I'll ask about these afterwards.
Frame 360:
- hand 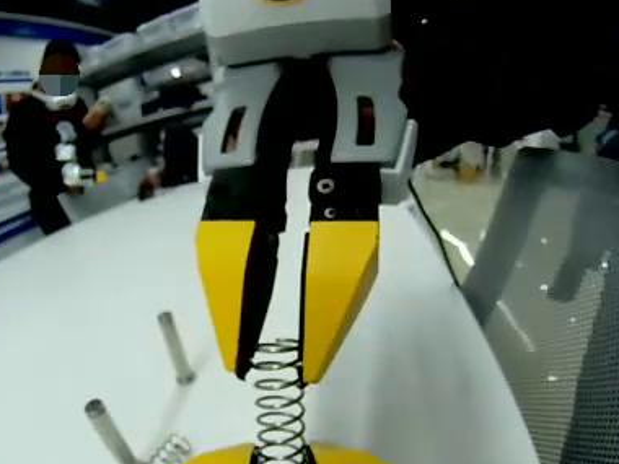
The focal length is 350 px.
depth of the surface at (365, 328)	28.4 cm
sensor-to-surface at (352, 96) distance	12.4 cm
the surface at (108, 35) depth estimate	271.1 cm
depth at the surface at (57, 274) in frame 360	53.3 cm
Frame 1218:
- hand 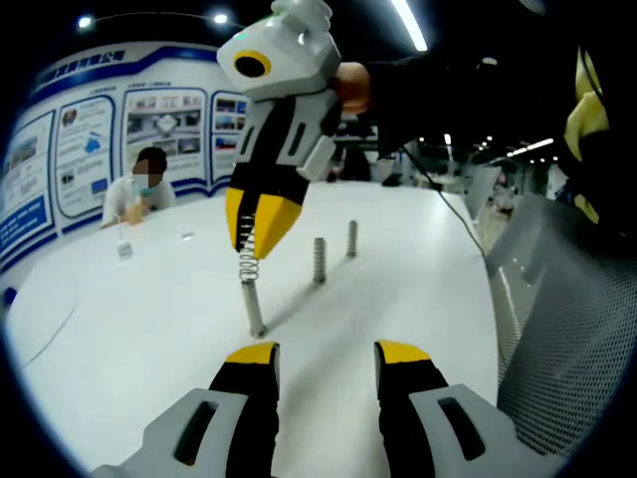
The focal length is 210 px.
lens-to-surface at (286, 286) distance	26.0 cm
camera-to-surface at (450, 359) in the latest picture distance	14.1 cm
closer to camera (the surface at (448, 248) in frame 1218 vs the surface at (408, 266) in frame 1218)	The surface at (408, 266) in frame 1218
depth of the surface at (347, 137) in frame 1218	236.5 cm
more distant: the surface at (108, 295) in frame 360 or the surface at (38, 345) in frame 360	The surface at (108, 295) in frame 360
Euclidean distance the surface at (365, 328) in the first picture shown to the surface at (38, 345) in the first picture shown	35.6 cm
